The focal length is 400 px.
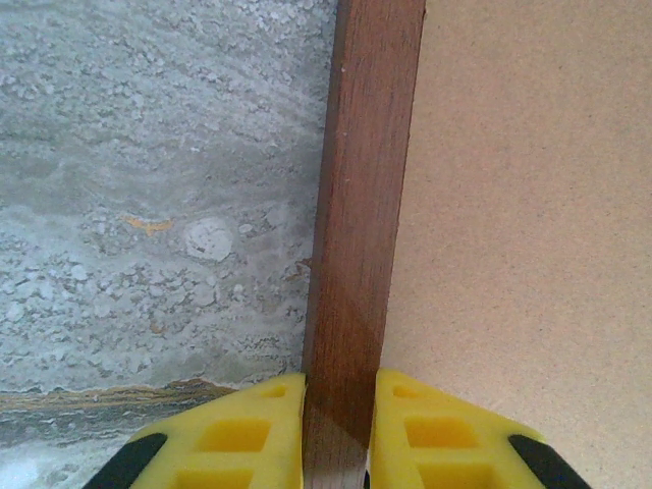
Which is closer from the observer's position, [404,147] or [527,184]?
[404,147]

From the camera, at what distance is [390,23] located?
0.079 metres

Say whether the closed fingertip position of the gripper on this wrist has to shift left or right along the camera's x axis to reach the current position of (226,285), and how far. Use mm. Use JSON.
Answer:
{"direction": "left", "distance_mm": 26}

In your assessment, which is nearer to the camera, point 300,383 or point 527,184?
point 300,383

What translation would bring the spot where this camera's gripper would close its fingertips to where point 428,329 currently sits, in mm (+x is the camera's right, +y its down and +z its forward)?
(24, -13, 11)

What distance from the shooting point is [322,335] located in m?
0.084

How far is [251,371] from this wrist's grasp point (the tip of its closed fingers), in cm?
2.2

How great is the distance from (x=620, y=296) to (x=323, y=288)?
0.298 ft

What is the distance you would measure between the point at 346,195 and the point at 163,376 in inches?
2.42

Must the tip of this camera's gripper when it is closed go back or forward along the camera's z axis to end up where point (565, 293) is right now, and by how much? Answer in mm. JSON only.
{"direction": "forward", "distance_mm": 17}

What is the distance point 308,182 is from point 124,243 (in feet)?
0.143

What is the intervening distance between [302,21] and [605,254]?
10.1 cm

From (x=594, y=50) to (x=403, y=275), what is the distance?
0.249 feet

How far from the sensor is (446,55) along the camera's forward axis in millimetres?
94

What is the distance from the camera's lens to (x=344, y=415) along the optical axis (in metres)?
0.089

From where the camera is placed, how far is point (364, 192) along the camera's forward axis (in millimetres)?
82

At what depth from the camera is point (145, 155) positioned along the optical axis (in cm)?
8.7

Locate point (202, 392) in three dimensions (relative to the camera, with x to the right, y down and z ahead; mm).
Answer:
(-31, 36, 97)

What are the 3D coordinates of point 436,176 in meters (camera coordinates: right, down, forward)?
(0.026, -0.017, 0.098)

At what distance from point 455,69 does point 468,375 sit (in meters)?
0.079

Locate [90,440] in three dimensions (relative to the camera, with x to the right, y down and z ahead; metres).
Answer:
(-0.057, 0.047, 0.094)

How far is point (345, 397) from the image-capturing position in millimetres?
88

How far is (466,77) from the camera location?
3.78 inches

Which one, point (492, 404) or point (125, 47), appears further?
point (492, 404)

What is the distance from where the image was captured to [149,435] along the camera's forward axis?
63 mm
